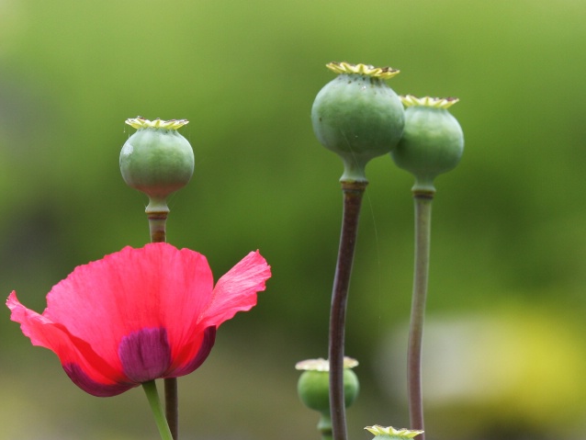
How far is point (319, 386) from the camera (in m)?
2.044
